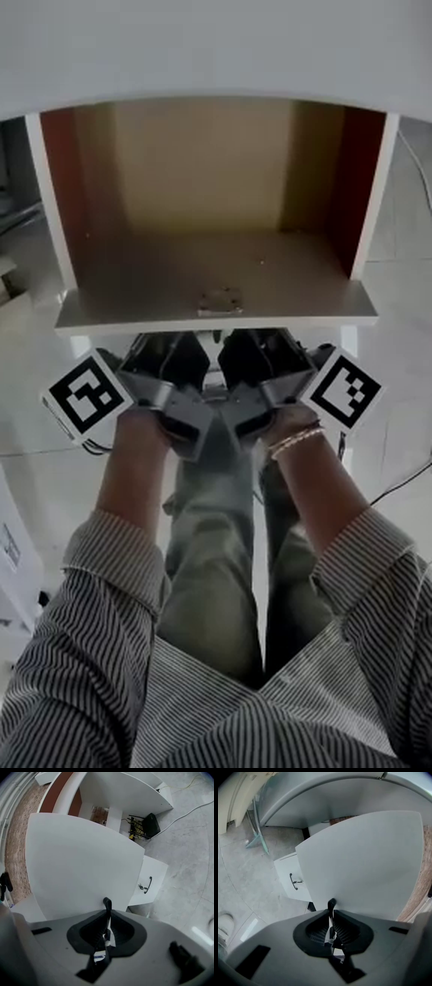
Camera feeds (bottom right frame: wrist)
(1) Roughly how far is the surface at (277,846) from the surface at (293,868) in the actual scene in m? Answer in a sentence.
Solution: The 3D distance between the surface at (277,846) and the surface at (293,868) comes to 0.298 meters.
(2) What's the depth to the surface at (293,868) in m? Answer in a sentence.
Solution: As far as I can tell, the surface at (293,868) is 0.347 meters from the camera.
(3) The surface at (291,875) is less than 0.2 meters from camera, true? (yes/no)
Solution: No
(4) What's the z-distance of the surface at (300,833) from the camera in m? Answer in a sentence.
Solution: From the viewpoint of this photo, the surface at (300,833) is 0.645 meters away.
(5) Depth to the surface at (301,908), please. I need it in m. Answer in a sentence.
Solution: The camera sees the surface at (301,908) at a depth of 0.671 meters.
(6) I need to know which is nearer the camera, the surface at (276,841) or the surface at (289,837). Answer in a sentence.
Solution: Between the surface at (276,841) and the surface at (289,837), the one closer to the camera is the surface at (276,841).
(7) Checking: how far is the surface at (277,846) from my camera right now in m? Answer in a sentence.
Solution: As far as I can tell, the surface at (277,846) is 0.424 meters from the camera.
